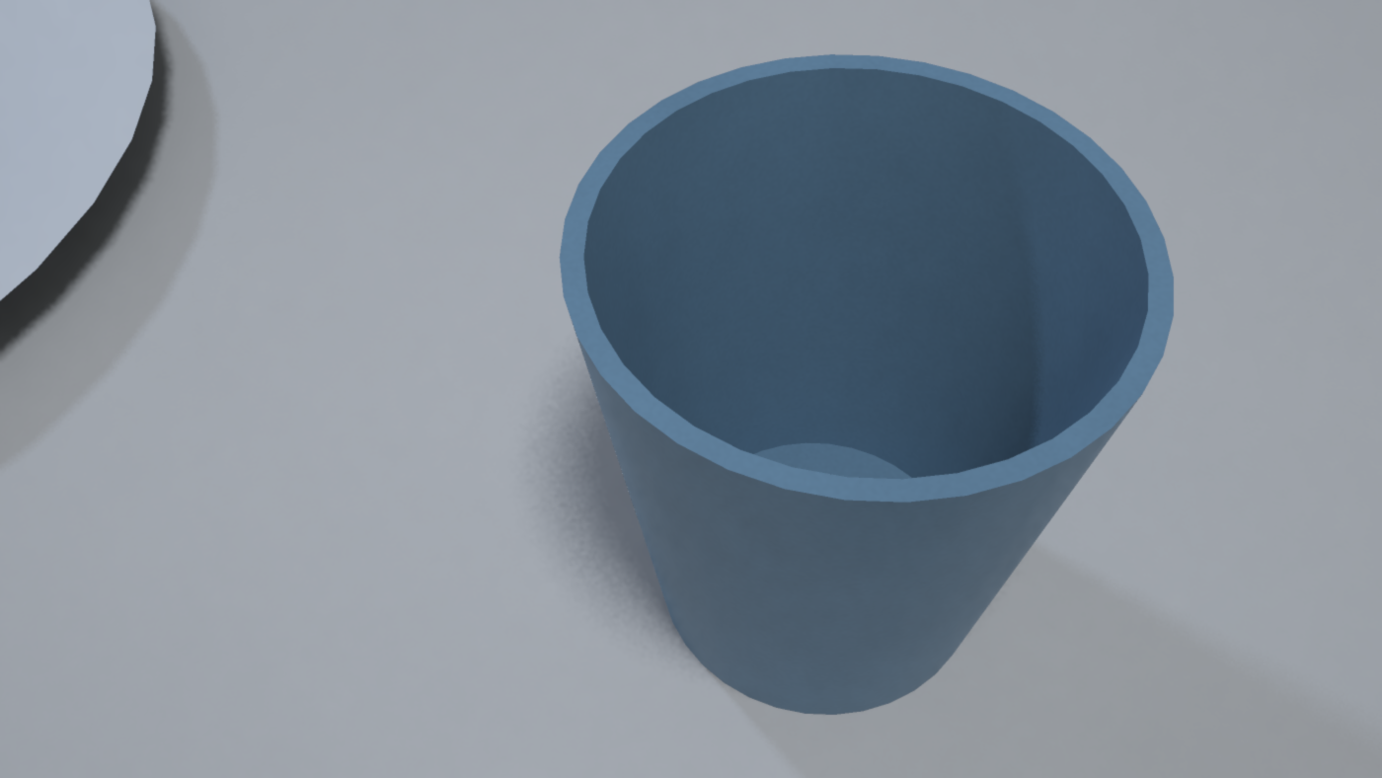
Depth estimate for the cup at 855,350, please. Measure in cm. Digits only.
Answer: 22.6
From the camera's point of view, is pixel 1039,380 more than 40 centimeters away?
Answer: No.
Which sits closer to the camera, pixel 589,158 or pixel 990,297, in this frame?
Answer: pixel 990,297
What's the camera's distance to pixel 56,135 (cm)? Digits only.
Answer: 28.0
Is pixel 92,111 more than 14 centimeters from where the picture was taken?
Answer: Yes.
